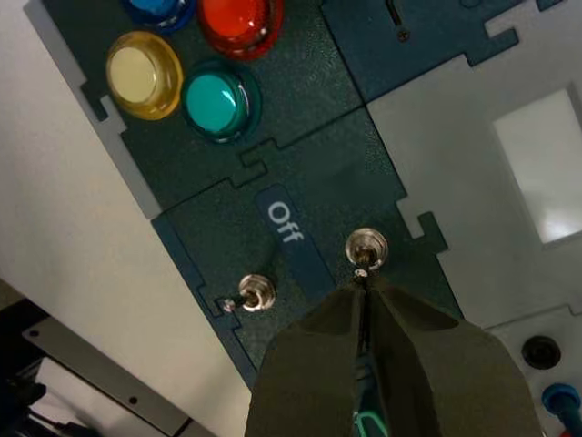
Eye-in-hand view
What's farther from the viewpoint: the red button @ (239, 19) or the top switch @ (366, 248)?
the top switch
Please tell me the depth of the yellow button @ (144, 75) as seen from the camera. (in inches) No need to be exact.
6 inches
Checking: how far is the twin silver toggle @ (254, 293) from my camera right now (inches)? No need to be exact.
7 inches
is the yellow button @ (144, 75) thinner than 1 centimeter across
no
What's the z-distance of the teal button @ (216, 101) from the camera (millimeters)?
143 millimeters
